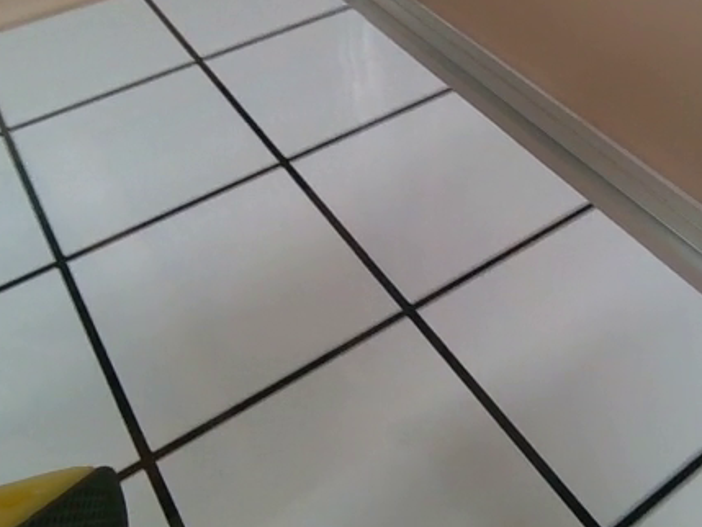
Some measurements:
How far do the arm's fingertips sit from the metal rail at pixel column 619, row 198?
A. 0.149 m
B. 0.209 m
B.

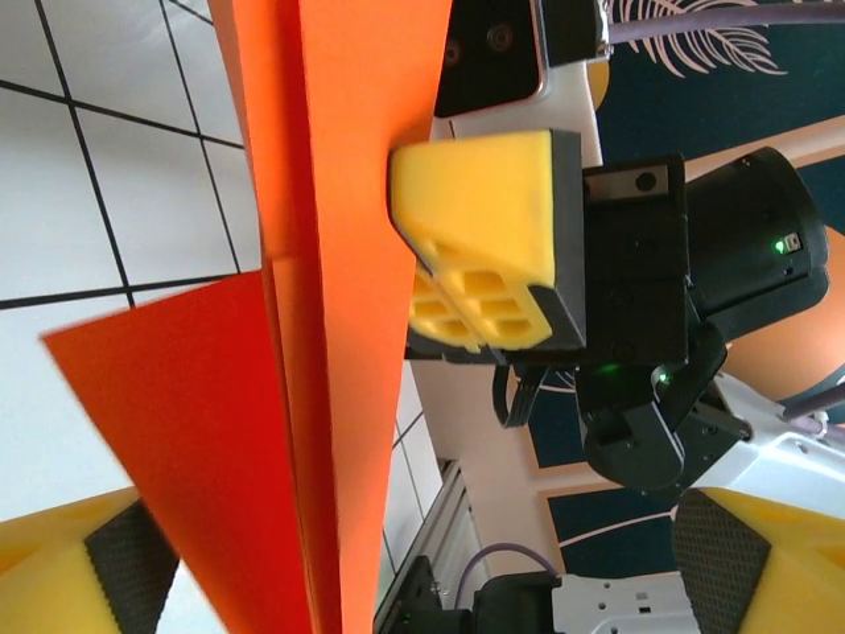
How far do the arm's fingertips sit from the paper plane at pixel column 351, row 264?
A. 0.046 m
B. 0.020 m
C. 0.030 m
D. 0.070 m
A.

